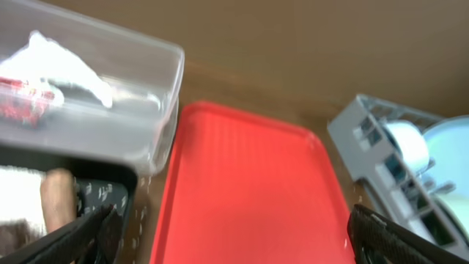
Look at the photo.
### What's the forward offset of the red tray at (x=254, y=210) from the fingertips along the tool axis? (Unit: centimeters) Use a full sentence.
The forward offset of the red tray at (x=254, y=210) from the gripper's fingertips along the gripper's axis is 19.5 centimeters.

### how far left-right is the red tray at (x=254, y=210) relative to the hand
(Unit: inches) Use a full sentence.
Relative to the jaws, the side-to-side position of the red tray at (x=254, y=210) is 1.1 inches to the right.

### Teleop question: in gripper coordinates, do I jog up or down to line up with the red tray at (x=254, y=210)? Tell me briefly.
Move the gripper down.

